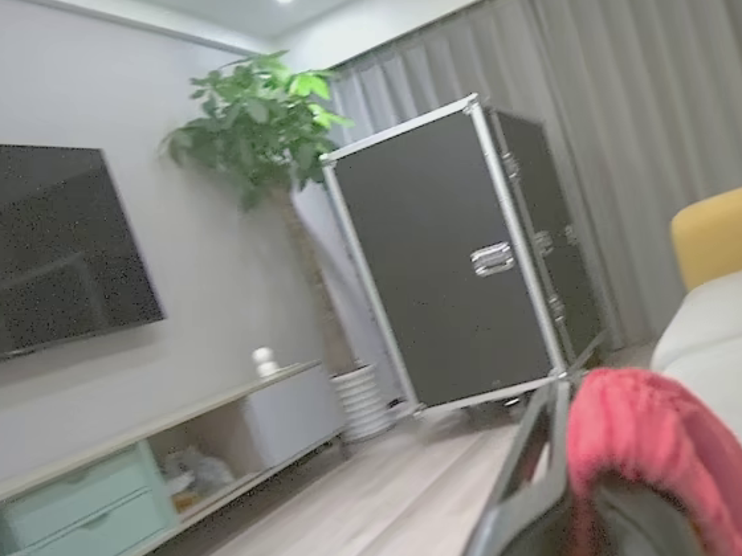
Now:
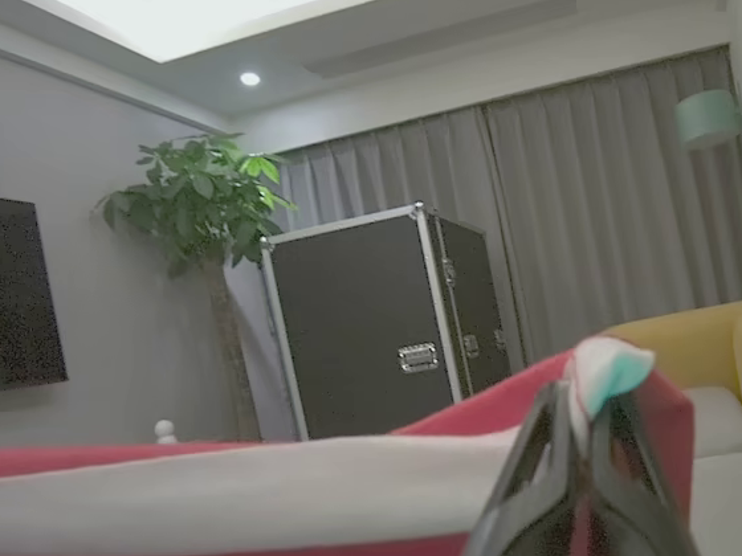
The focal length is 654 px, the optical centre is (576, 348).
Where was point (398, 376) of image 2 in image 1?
[474, 280]
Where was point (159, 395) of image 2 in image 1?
[252, 325]
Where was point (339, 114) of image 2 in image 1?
[380, 18]
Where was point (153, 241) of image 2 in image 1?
[220, 176]
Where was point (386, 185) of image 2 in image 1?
[437, 89]
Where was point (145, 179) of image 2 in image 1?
[201, 113]
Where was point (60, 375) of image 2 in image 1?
[157, 315]
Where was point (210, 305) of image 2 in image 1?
[285, 233]
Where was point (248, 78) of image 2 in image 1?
out of view
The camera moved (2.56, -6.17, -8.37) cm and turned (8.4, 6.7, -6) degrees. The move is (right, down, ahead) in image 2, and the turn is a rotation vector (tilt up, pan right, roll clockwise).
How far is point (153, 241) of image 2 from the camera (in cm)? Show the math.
Same point in image 1: (220, 176)
Lens distortion: small
Corrected for the turn = (220, 176) rotated by (-8.4, -6.7, 6) degrees = (144, 225)
Disparity in y = 225 - 241 = -16 px
Pixels from centre = 225 - 348 = -123 px
Depth = (focal length · move down - pixels from centre · move ahead) / disparity = (654 · (-6.17) - (-123) · (-8.37)) / (-16) = (-4035.18 - 1029.51) / (-16) = -5064.69 / (-16) = 316.5 cm
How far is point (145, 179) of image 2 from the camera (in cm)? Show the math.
Same point in image 1: (201, 113)
Lens distortion: small
Corrected for the turn = (201, 113) rotated by (-8.4, -6.7, 6) degrees = (136, 161)
Disparity in y = 161 - 179 = -18 px
Pixels from centre = 161 - 348 = -187 px
Depth = (focal length · move down - pixels from centre · move ahead) / disparity = (654 · (-6.17) - (-187) · (-8.37)) / (-18) = (-4035.18 - 1565.19) / (-18) = -5600.37 / (-18) = 311.1 cm
